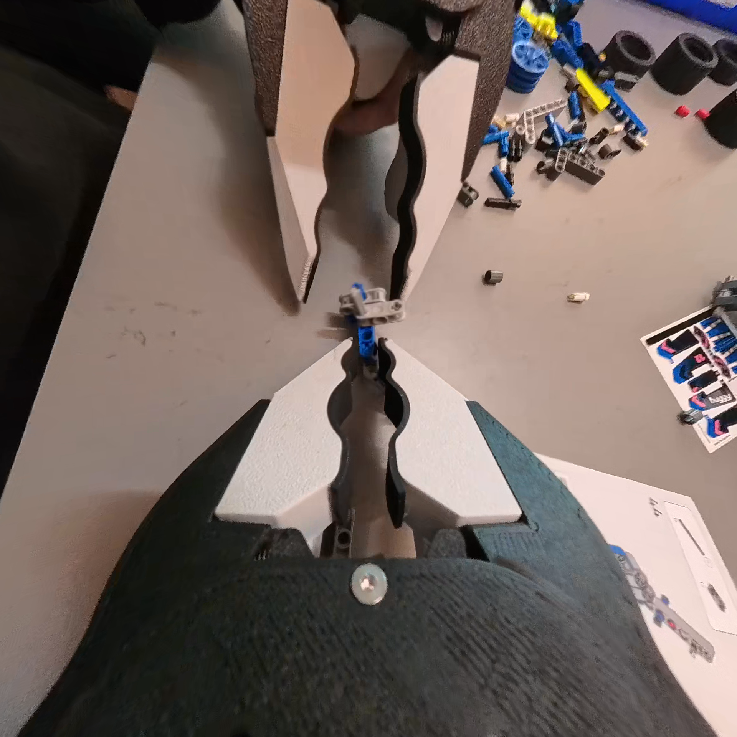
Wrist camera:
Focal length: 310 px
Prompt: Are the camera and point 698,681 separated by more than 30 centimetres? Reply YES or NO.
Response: NO

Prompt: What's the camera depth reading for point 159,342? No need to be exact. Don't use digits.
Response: fourteen centimetres

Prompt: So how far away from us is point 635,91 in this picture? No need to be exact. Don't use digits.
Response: twenty-eight centimetres

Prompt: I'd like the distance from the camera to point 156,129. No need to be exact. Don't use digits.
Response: seventeen centimetres

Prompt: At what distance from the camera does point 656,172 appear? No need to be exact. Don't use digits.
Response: twenty-five centimetres

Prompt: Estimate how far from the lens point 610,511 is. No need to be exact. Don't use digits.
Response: sixteen centimetres

